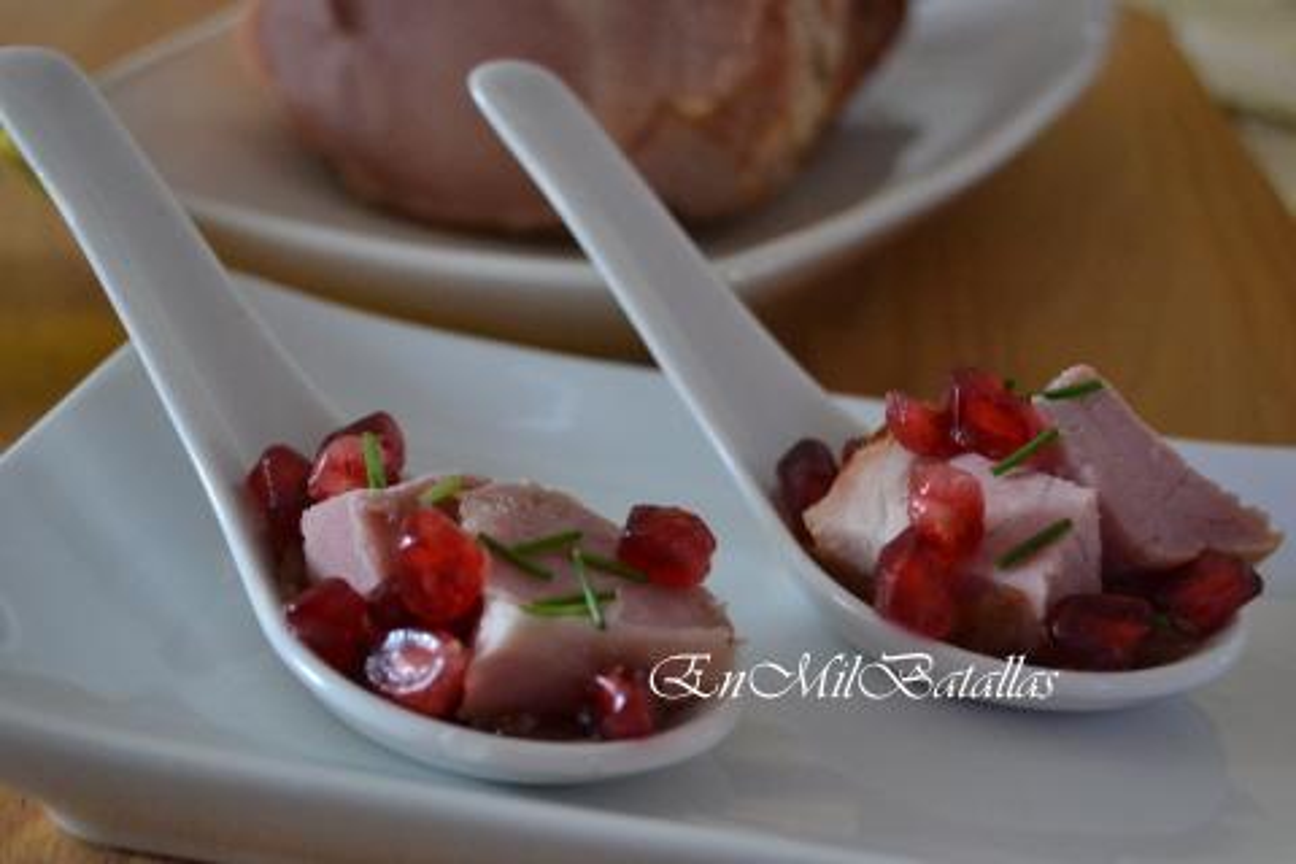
The distance from the camera to the appetizer on spoon located at column 908, row 492 is 12.9 inches.
From where the picture was taken, the red pomegranate seed located at column 916, row 587 is about 12.7 inches away.
Looking at the spot at pixel column 579, row 641 and the spot at pixel column 190, row 352, what sits nearer the lens is the spot at pixel column 579, row 641.
Of the spot at pixel column 533, row 1 and the white ceramic spoon located at column 741, row 365, the more remote from the camera is the spot at pixel column 533, row 1.
The pink meat cube located at column 1148, row 487 has a depth from the camera of 13.2 inches.
Relative to the camera, the spot at pixel column 765, row 106 sits at a depth of 18.4 inches.
The 3D distance between the white ceramic spoon located at column 741, row 365 and the pink meat cube located at column 1148, row 487 comes to 2.5 inches.
